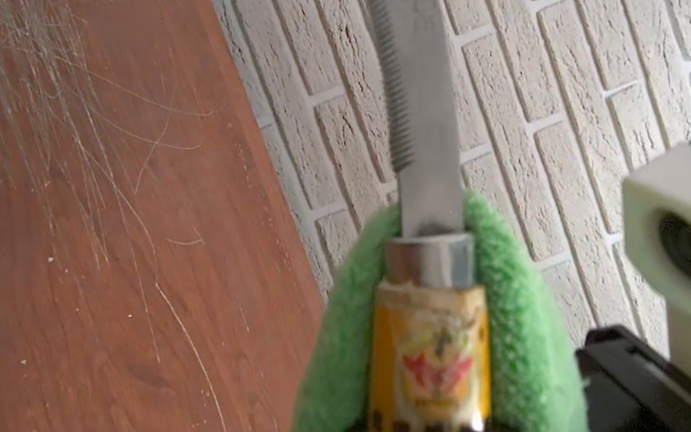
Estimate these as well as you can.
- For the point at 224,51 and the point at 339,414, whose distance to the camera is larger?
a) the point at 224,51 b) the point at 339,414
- a) the point at 224,51
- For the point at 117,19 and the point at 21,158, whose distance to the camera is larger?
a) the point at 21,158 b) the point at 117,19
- b) the point at 117,19
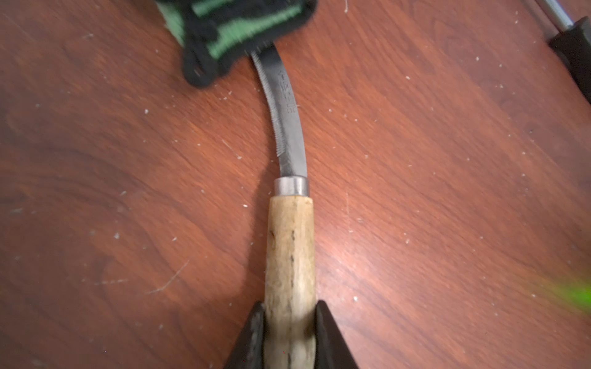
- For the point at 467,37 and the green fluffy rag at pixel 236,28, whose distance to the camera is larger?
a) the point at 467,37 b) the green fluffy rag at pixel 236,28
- a) the point at 467,37
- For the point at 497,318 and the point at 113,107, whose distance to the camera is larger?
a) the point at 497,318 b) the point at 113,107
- a) the point at 497,318
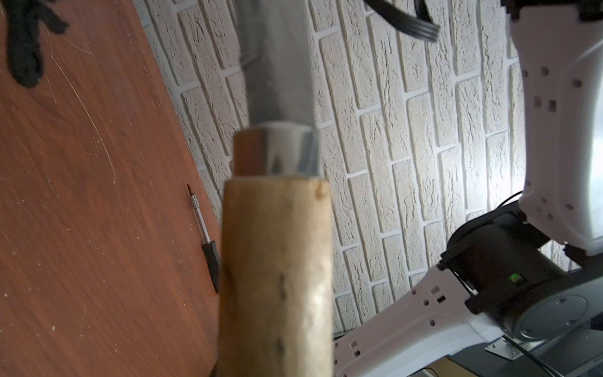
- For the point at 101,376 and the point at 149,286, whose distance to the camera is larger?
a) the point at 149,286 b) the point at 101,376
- a) the point at 149,286
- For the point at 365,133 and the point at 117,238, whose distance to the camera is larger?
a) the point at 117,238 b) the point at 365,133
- b) the point at 365,133
